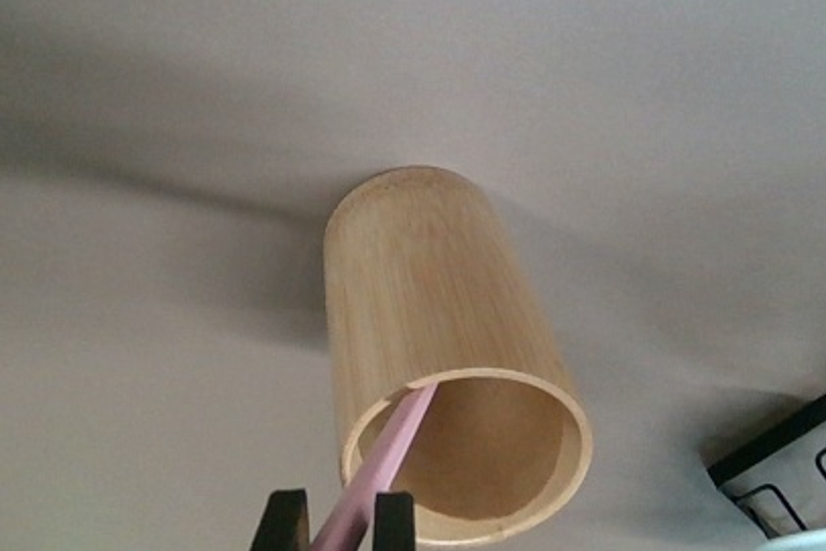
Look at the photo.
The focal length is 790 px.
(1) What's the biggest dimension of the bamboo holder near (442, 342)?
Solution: Roughly 14.5 cm
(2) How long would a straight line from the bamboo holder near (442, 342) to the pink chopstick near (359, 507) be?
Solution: Roughly 7.9 cm
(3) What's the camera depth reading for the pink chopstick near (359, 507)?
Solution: Roughly 16.1 cm
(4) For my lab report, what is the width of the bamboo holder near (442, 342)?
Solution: Roughly 7.4 cm
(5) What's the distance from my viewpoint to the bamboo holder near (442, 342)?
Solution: Roughly 23.2 cm
